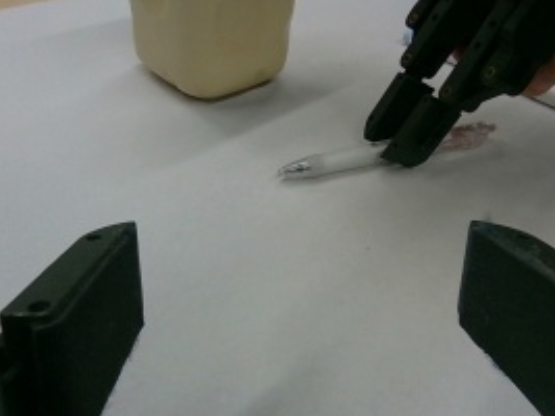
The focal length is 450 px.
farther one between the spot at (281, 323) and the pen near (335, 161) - the pen near (335, 161)
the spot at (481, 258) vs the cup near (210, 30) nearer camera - the spot at (481, 258)
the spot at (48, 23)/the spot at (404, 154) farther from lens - the spot at (48, 23)
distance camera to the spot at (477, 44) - 20.5cm
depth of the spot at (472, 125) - 27.9cm
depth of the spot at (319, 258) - 19.7cm
